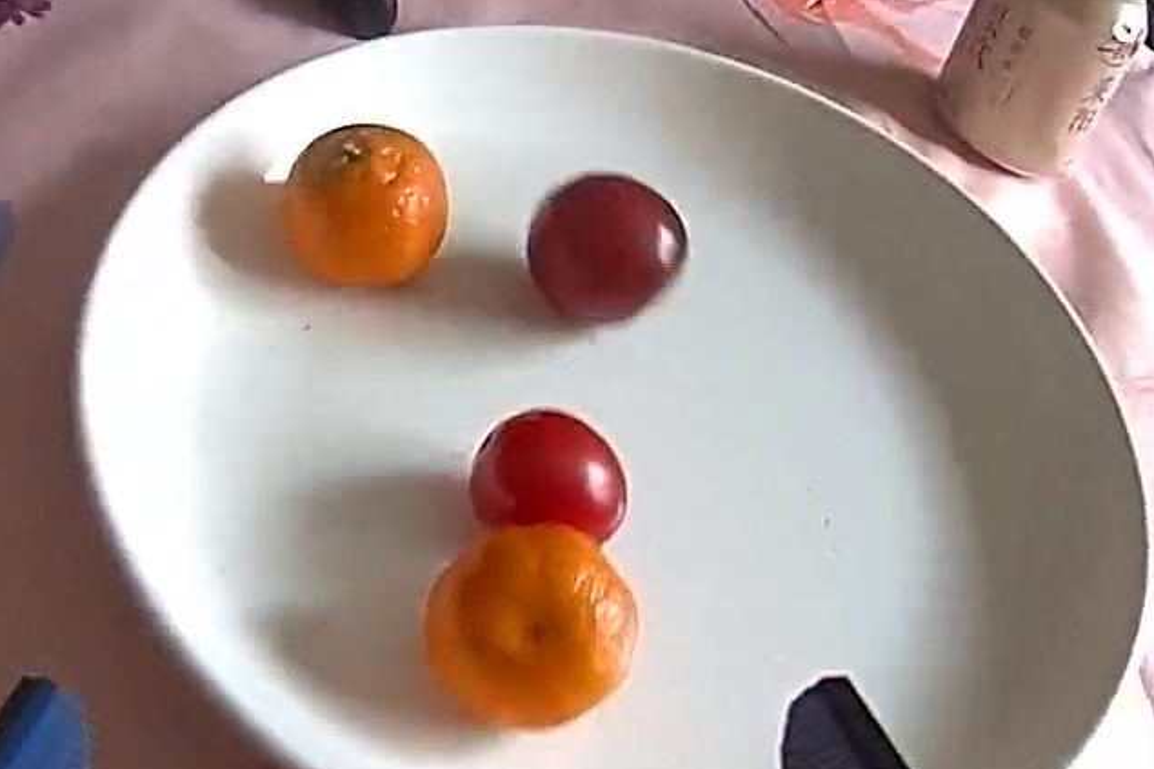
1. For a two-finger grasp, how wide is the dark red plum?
Approximately 1.5 inches.
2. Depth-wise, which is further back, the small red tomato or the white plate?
That would be the white plate.
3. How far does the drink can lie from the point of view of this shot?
Looks like 13.4 inches.
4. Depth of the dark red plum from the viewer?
About 10.3 inches.
